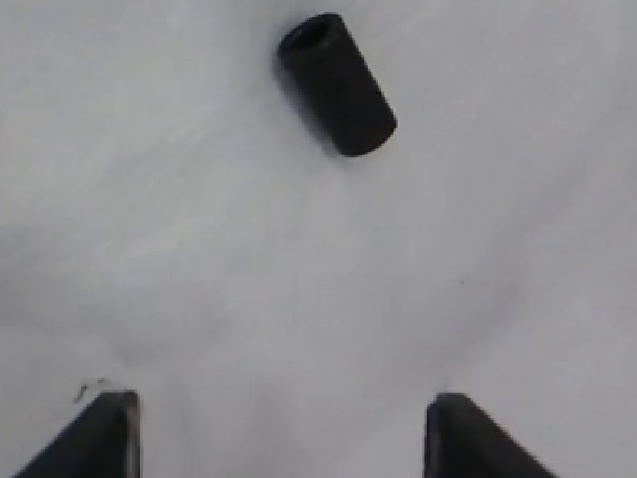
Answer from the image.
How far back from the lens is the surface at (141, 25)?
Approximately 16.2 cm
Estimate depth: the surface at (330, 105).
Approximately 18.1 cm
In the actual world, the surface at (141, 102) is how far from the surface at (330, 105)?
Approximately 4.5 cm
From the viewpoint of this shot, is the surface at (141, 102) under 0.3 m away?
Yes
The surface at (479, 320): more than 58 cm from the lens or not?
No
